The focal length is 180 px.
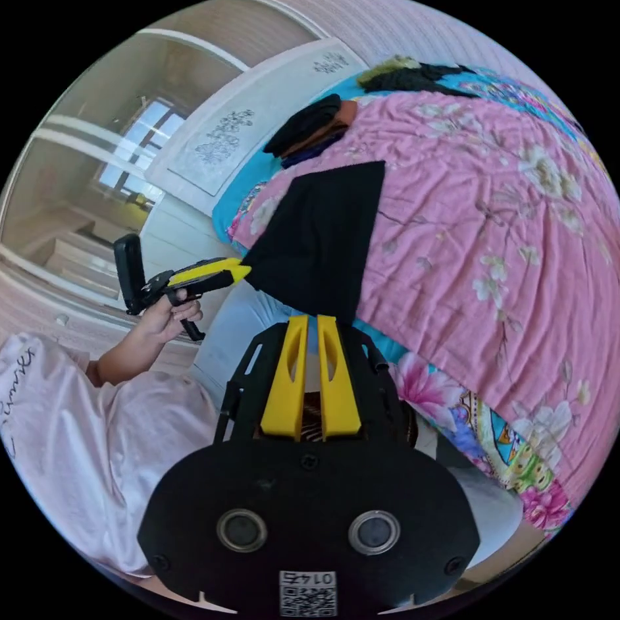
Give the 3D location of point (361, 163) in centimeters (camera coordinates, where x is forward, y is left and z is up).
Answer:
(32.5, -11.1, 32.2)

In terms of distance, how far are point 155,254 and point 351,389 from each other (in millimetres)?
1460

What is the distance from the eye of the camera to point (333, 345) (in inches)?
3.73

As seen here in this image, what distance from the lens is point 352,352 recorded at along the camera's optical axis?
0.291 ft

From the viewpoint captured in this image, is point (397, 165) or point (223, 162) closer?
point (397, 165)

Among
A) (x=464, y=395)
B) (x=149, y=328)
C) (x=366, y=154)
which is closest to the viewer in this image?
(x=464, y=395)

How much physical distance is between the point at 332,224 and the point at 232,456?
343mm

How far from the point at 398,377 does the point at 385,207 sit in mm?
266

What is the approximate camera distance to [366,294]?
26.0 centimetres

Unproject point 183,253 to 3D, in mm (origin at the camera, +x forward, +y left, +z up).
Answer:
(1093, 889, 401)

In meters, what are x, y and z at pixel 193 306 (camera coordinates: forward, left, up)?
(0.259, 0.184, 0.007)

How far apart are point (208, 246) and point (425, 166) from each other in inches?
52.12

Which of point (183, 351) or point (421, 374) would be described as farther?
point (183, 351)

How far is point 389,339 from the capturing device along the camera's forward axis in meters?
0.234

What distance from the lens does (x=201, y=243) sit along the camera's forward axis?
3.695 feet

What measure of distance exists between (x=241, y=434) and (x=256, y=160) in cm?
116.5

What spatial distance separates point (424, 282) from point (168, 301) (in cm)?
35.9

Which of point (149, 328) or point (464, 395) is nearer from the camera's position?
point (464, 395)

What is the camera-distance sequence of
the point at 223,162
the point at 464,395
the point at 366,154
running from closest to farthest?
1. the point at 464,395
2. the point at 366,154
3. the point at 223,162

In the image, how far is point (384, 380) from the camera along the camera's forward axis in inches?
2.92

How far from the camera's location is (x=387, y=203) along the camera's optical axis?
271 millimetres

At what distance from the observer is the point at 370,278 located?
0.853 ft

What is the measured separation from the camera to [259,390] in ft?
0.230
